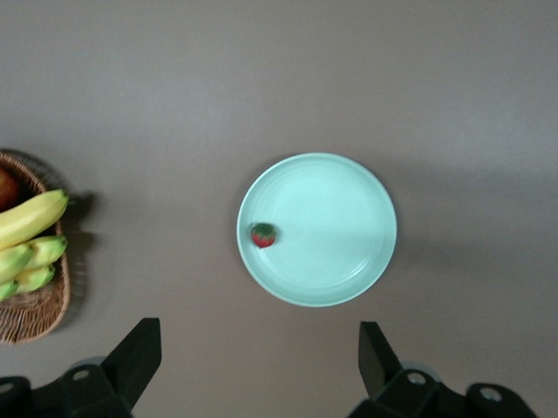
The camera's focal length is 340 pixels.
Question: Scanning this image left to right, as in English, would you reach the apple after or before the centre?
A: before
B: after
Answer: A

Question: To drag the strawberry at pixel [264, 232] away from the apple, should I pull it rightward in the picture?
A: yes
B: no
Answer: A

